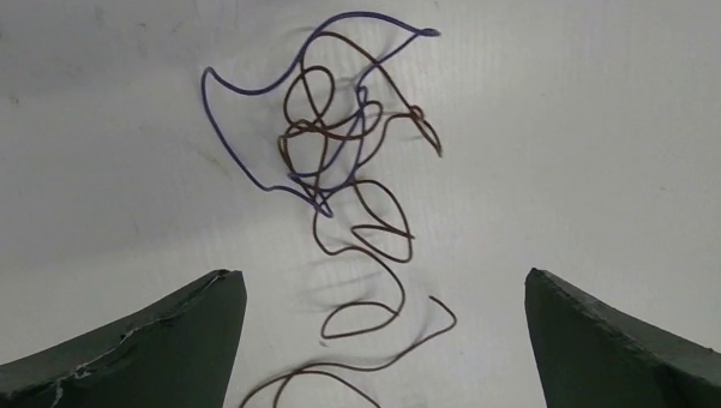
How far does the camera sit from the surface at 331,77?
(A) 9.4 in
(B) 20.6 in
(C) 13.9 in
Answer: (A)
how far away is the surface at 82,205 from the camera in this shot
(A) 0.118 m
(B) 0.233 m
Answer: (B)
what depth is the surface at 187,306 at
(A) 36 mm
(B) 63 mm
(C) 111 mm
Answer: (C)
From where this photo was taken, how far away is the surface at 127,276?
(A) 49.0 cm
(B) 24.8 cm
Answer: (B)
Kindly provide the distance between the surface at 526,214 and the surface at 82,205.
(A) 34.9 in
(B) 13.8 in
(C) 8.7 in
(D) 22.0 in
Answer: (C)
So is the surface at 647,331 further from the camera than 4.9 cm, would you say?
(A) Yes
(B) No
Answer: (A)
